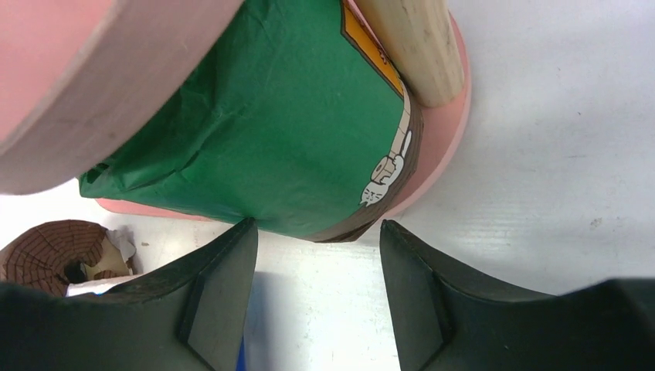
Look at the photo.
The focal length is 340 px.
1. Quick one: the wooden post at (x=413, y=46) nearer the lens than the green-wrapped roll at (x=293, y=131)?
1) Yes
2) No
2
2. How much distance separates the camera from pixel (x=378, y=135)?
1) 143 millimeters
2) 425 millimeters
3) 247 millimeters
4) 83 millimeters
1
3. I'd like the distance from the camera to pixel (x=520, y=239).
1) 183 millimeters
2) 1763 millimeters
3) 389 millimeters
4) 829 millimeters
1
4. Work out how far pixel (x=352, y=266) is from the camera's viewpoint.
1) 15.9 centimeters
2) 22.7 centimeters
2
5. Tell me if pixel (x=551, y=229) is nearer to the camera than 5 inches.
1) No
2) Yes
1
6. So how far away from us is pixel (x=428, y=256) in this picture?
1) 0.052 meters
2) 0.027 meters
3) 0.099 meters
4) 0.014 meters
3
